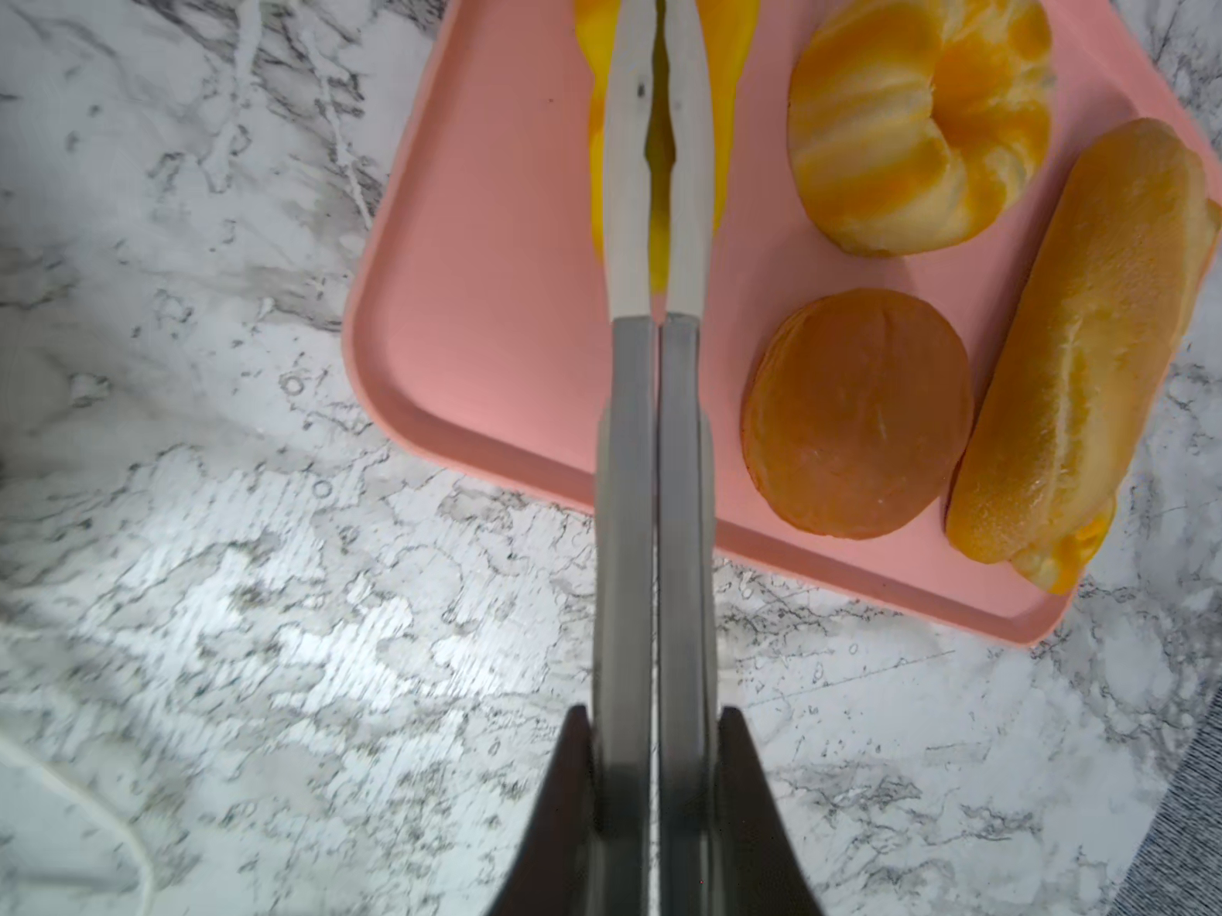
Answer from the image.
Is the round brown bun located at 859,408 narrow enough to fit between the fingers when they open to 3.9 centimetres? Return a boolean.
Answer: false
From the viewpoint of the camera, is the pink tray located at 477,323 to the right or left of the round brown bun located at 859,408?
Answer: left
